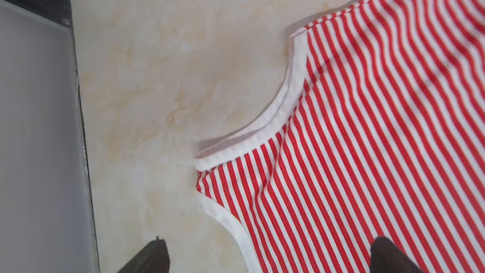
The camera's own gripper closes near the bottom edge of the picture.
Estimate how much forward motion is left before the fingertips come level with the hem at pixel (212, 209). [centimeters] -> About 12.5 centimetres.
Operator check: the hem at pixel (212, 209) left or right of TCP? -> Left.
For the striped cloth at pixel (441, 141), what's the left/right correction for the gripper? [centimeters] -> 14.5 centimetres right.
How far ahead of your fingertips is the striped cloth, counting only the way the gripper faces? [centimeters] -> About 11.1 centimetres.
